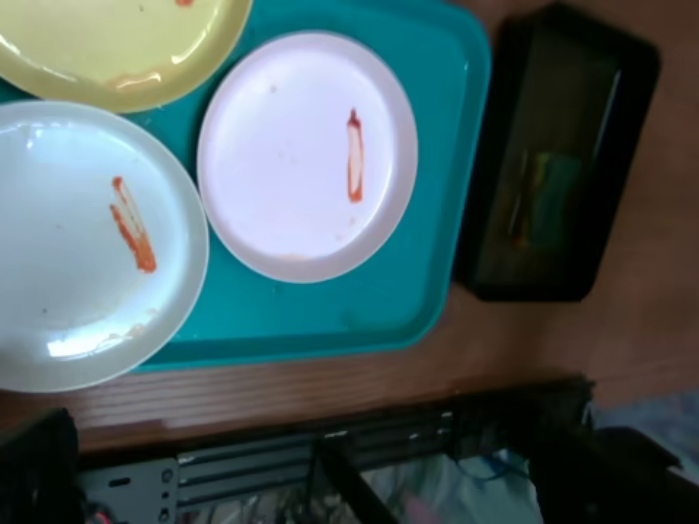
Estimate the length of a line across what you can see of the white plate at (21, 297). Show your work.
True span ≈ 18.6 cm
Opposite edges: (40, 102), (40, 390)
Span in pixels = 390 - 102 = 288 px
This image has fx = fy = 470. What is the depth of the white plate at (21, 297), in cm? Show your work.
Depth = focal length × true span / span in pixels = 470 × 18.6 / 288 = 30.4 cm
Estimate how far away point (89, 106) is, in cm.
28.9
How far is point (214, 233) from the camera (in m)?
0.357
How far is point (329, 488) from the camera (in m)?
0.464
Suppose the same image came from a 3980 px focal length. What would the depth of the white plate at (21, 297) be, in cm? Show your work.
Depth = focal length × true span / span in pixels = 3980 × 18.6 / 288 = 257.0 cm
